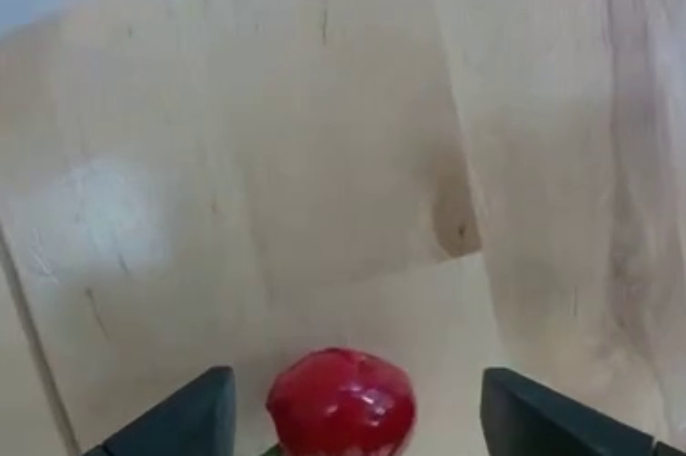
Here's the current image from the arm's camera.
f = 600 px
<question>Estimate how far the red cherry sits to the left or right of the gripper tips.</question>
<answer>Left by 0.006 metres.</answer>
